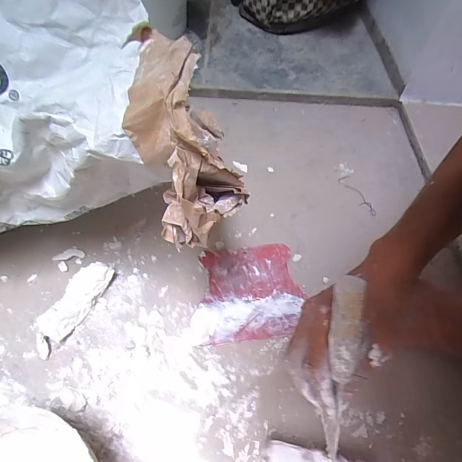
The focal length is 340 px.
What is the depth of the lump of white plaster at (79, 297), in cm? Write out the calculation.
Opposite edges: (105, 264), (44, 336)
True size ≈ 12.2 cm
Apparent size = sqrt((105 - 44)^2 + (336 - 264)^2) = 94 px
Depth = focal length * true size / apparent size = 340 * 12.2 / 94 = 44.1 cm
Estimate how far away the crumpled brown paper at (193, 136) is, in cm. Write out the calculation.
Opposite edges: (131, 34), (206, 242)
True size ≈ 17.3 cm
Apparent size = sqrt((206 - 131)^2 + (242 - 34)^2) = 221 px
Depth = focal length * true size / apparent size = 340 * 17.3 / 221 = 26.6 cm
